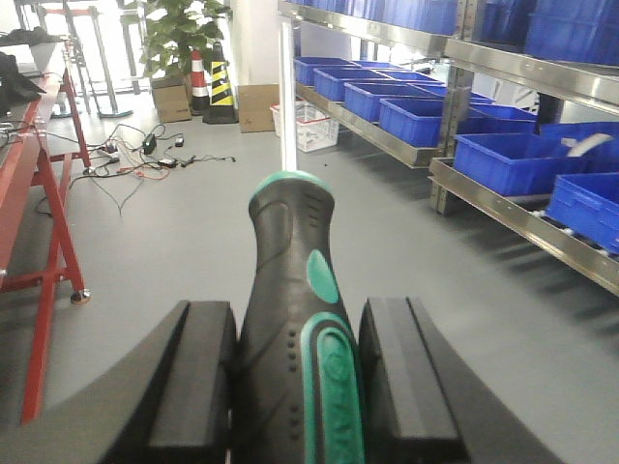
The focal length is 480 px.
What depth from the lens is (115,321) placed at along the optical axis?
1.82 metres

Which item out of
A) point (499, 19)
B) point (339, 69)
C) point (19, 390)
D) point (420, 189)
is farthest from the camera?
point (339, 69)

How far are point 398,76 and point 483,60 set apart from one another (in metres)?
1.61

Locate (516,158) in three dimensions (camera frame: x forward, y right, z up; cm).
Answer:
(227.9, 103.9, 25.5)

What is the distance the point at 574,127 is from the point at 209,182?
1915mm

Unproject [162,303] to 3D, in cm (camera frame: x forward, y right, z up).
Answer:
(190.6, -54.1, -36.4)

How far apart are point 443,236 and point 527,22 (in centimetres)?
107.5

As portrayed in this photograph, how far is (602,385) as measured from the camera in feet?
4.98

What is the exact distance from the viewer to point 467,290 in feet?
6.38

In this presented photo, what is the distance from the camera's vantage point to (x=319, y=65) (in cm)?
347.2

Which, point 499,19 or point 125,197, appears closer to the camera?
point 499,19

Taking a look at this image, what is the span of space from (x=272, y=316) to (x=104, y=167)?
3.24m

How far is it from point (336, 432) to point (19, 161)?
55.03 inches

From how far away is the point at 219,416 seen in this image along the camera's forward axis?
0.256 feet

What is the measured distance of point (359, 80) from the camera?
9.913 ft

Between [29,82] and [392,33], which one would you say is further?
[392,33]

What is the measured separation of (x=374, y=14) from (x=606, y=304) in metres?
1.68

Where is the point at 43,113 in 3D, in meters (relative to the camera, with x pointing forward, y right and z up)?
(1.686, -0.893, 0.345)

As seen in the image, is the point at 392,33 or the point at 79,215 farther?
the point at 79,215

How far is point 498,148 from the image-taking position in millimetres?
2203

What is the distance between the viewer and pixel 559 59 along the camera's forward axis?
76.45 inches

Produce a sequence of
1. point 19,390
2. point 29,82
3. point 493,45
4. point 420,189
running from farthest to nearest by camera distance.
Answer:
point 420,189 → point 493,45 → point 29,82 → point 19,390

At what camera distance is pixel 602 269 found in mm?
1528
